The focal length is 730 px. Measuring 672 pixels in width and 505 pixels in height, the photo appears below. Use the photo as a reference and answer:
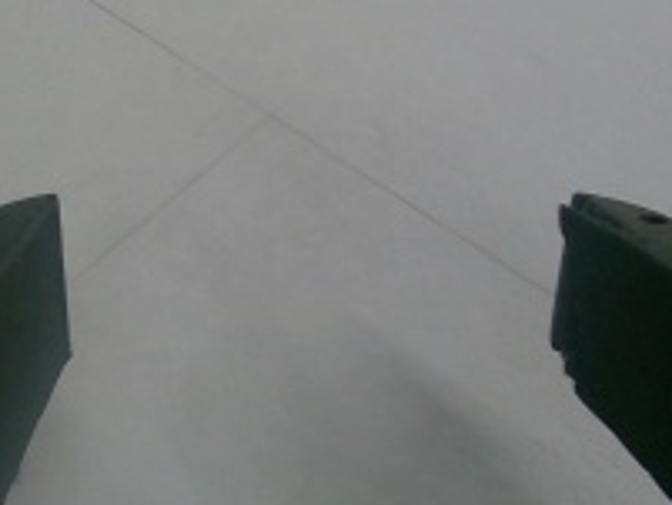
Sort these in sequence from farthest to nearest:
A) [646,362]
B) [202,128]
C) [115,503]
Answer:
[202,128] > [115,503] > [646,362]

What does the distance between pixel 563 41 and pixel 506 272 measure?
73 millimetres

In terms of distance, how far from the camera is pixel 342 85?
0.552 feet

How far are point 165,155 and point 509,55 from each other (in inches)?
3.46

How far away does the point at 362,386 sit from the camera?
0.129 metres

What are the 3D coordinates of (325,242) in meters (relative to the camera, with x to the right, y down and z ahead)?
(-0.002, -0.002, 0.144)

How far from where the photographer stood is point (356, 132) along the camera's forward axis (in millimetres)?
161

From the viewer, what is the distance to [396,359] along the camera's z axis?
5.24 inches

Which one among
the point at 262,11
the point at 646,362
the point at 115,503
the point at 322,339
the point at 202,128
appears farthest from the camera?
the point at 262,11

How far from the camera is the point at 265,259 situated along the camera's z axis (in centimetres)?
14.1

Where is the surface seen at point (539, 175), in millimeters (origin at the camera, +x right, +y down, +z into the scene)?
(43, -17, 160)

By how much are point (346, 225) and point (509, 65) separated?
0.064 metres

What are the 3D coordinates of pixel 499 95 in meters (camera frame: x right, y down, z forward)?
(0.038, -0.037, 0.173)

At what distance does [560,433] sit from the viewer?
5.10 inches

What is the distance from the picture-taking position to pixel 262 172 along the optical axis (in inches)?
5.98

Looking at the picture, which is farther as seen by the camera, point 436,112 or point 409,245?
point 436,112

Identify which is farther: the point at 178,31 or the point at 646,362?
the point at 178,31

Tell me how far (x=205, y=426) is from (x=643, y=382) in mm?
67

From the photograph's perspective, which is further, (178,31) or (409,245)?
(178,31)

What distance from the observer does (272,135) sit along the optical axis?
0.518ft

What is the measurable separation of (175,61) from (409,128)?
0.057 meters

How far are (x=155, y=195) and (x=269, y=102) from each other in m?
0.036

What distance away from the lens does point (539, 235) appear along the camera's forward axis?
5.97 inches
